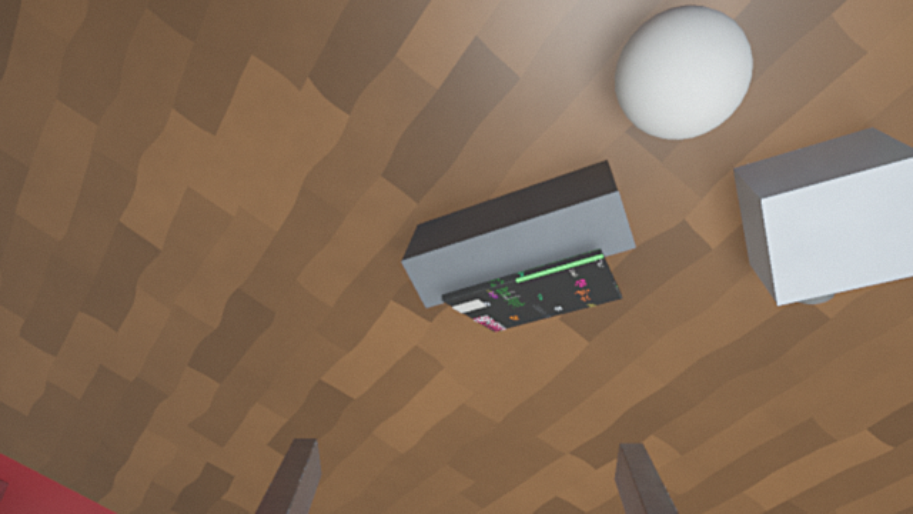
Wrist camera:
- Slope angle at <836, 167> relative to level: 90 deg
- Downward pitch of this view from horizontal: 59 deg
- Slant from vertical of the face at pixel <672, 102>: 69 deg
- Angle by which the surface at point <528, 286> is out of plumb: 50 deg
